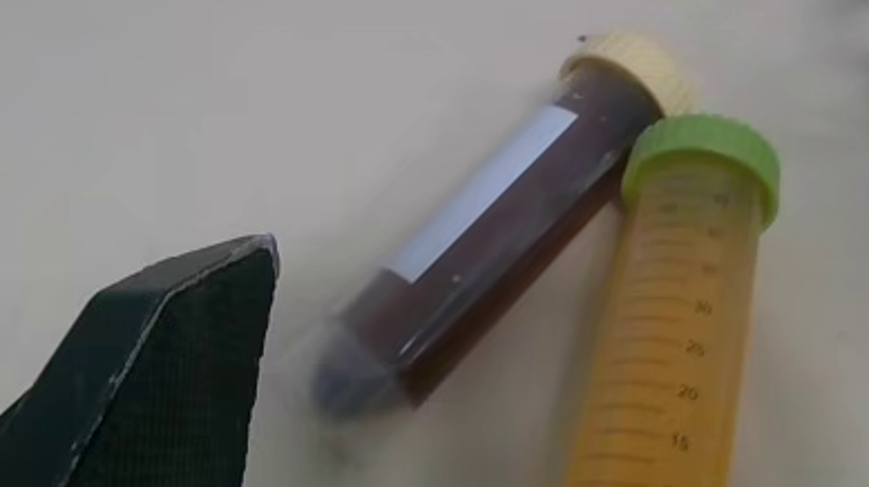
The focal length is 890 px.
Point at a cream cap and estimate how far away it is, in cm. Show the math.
Location: (633, 63)
Endpoints: (579, 47), (694, 90)
Span in the image = √((694 − 579)² + (90 − 47)²) = 123 px
Actual span ≈ 3.0 cm
Distance from the camera = focal length × actual span ÷ span in the image = 890 × 3.0 ÷ 123 = 21.7 cm
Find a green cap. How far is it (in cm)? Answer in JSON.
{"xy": [709, 148], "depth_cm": 18.4}
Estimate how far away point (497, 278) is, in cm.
18.4
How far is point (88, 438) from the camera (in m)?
0.060
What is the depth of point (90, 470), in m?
0.060
